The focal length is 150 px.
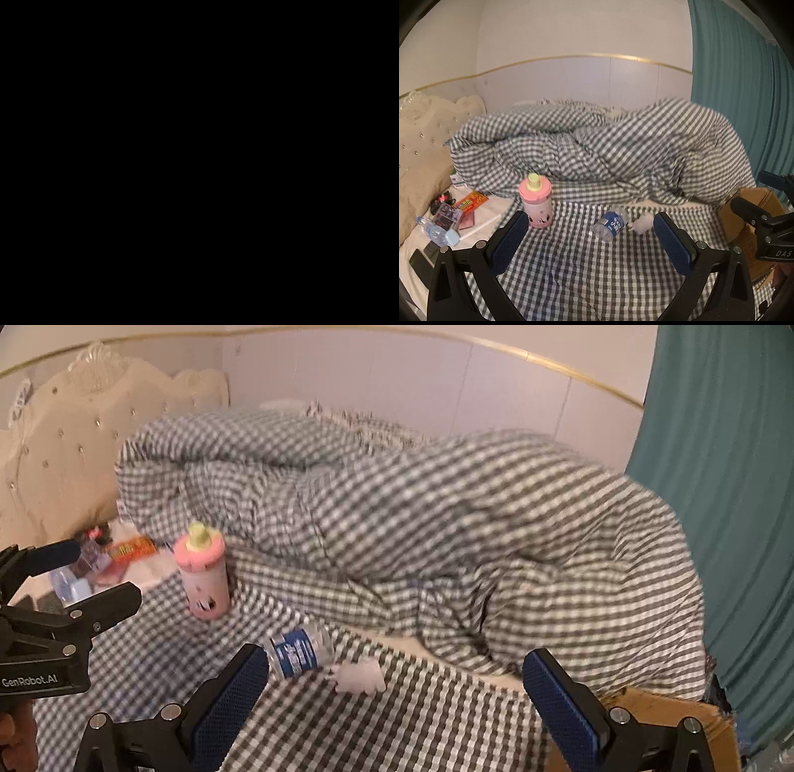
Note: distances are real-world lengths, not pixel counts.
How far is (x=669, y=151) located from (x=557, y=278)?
43.7 cm

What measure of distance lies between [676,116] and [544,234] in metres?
0.490

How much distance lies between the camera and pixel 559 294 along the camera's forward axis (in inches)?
9.11

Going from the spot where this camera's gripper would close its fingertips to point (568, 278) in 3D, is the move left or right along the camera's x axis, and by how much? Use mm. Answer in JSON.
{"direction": "left", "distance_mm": 49}

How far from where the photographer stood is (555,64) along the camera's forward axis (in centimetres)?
100.6

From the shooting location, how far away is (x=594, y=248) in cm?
34.9

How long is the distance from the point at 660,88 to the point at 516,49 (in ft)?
4.271

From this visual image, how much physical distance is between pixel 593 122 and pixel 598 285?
0.531 m

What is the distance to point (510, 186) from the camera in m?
0.462

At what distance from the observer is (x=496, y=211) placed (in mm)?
426

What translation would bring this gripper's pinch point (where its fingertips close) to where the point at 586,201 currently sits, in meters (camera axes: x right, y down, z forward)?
(-0.011, 0.067, 0.338)

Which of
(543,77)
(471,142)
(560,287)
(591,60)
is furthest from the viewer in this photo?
(543,77)

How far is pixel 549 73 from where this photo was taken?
1.048m

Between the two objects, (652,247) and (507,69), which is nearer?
(652,247)

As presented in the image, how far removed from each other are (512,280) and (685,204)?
22.78 inches

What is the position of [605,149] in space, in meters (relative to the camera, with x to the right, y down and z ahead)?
(0.038, -0.052, 0.398)

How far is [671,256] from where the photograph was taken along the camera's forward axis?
0.077 m

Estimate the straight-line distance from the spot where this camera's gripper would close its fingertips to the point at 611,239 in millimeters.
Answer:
263

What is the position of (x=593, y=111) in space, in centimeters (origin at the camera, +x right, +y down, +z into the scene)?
(1.4, -25.2, 62.7)

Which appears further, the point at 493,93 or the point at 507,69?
the point at 493,93

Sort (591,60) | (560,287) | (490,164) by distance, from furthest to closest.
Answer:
(591,60) → (490,164) → (560,287)

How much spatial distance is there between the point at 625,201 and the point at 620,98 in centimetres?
93.2

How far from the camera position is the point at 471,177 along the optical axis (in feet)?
1.311

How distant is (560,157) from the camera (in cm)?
42.6

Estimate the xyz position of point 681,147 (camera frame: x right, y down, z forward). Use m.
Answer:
(0.262, -0.063, 0.381)

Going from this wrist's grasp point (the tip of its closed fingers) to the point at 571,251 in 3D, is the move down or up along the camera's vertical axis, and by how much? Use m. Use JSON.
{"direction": "down", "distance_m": 0.168}
